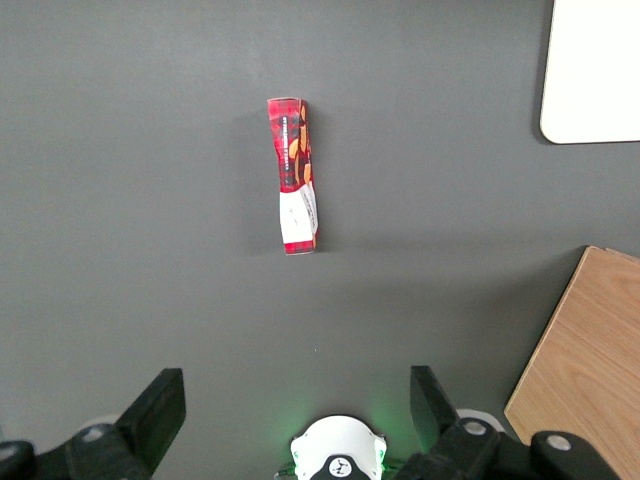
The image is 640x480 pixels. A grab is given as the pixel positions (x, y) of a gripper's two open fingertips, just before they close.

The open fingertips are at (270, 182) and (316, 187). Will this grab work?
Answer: Yes

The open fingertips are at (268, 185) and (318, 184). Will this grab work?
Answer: Yes

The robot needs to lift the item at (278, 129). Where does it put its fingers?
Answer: [[268, 182], [317, 179]]

